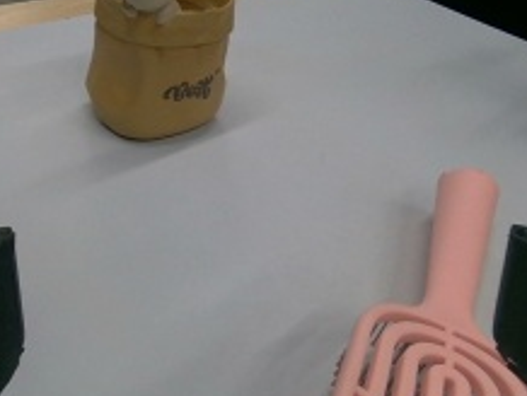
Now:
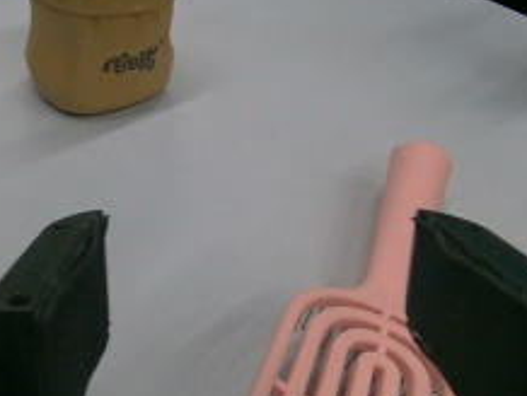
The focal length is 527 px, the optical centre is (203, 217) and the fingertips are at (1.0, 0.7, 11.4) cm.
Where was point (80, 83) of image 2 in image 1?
[141, 109]
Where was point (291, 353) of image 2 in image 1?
[367, 365]
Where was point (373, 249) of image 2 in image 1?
[429, 270]
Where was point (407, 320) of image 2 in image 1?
[488, 342]
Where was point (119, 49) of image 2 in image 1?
[180, 78]
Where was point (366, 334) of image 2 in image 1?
[432, 348]
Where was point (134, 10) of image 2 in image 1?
[195, 42]
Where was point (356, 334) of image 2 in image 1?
[424, 348]
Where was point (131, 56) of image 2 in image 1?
[190, 85]
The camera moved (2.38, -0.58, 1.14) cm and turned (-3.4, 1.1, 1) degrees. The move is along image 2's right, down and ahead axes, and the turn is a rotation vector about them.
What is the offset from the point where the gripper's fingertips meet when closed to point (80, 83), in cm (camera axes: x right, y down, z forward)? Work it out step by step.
In image 1: (141, 109)
Lens distortion: small
With the camera's turn undone = (141, 109) rotated by (3.4, -1.1, -1) degrees = (128, 77)
Shift in x = 128 - 80 = 48 px
Pixels from centre = 128 - 203 = -75 px
Depth = (focal length × move right - pixels from centre × move ahead) / shift = (527 × 2.38 - (-75) × 1.14) / 48 = (1254.26 - (-85.5)) / 48 = 1339.76 / 48 = 27.9 cm
Right of the camera = (x - centre x) × depth / focal length = (80 - 203) × 27.9 / 527 = -6.5 cm
Down from the camera = (y - centre y) × depth / focal length = (83 - 217) × 27.9 / 527 = -7.1 cm
From the fingertips = (right, down, depth) - fingertips = (-6.5, -7.1, 27.9) - (1.0, 0.7, 11.4) = (-7.5, -7.8, 16.5) cm
Would closing now pinch that exact spot? no
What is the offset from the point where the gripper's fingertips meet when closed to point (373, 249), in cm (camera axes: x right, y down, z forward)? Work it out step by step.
In image 1: (429, 270)
Lens distortion: small
With the camera's turn undone = (429, 270) rotated by (3.4, -1.1, -1) degrees = (417, 234)
Shift in x = 417 - 373 = 44 px
Pixels from centre = 417 - 203 = 214 px
Depth = (focal length × move right - pixels from centre × move ahead) / shift = (527 × 2.38 - 214 × 1.14) / 44 = (1254.26 - 243.96) / 44 = 1010.3 / 44 = 23.0 cm
Right of the camera = (x - centre x) × depth / focal length = (373 - 203) × 23.0 / 527 = 7.4 cm
Down from the camera = (y - centre y) × depth / focal length = (249 - 217) × 23.0 / 527 = 1.4 cm
From the fingertips = (right, down, depth) - fingertips = (7.4, 1.4, 23.0) - (1.0, 0.7, 11.4) = (6.4, 0.7, 11.6) cm
Would closing now pinch that exact spot? no
